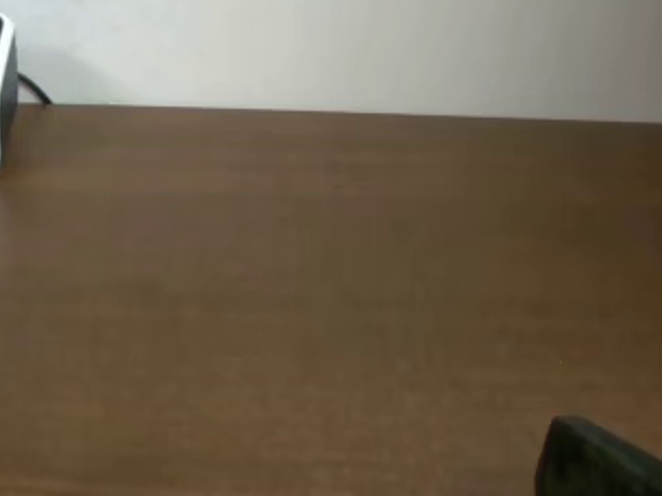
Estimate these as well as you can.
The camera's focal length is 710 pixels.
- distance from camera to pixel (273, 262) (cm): 43.2
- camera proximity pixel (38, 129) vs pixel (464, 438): pixel (464, 438)
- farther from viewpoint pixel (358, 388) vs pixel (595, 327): pixel (595, 327)
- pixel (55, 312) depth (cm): 36.3
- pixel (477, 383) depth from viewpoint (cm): 37.0
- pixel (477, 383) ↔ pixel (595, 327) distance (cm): 9.2
